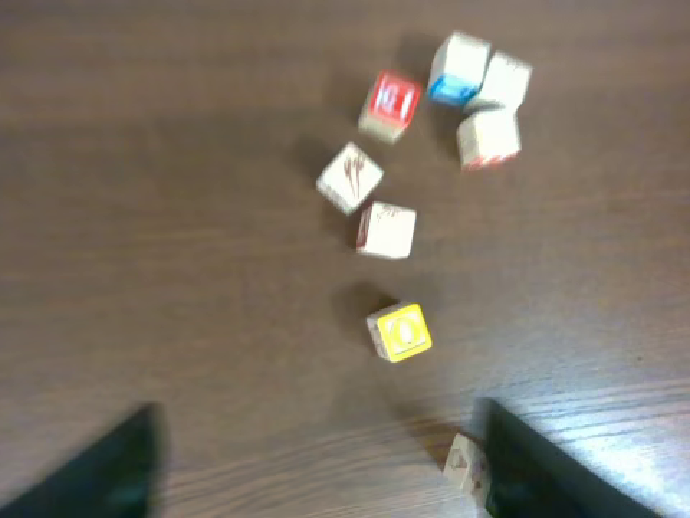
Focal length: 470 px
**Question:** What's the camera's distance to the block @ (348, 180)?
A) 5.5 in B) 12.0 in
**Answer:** B)

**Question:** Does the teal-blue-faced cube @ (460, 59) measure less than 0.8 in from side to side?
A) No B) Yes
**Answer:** A)

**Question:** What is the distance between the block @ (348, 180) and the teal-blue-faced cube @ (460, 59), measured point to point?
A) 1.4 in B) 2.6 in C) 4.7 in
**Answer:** C)

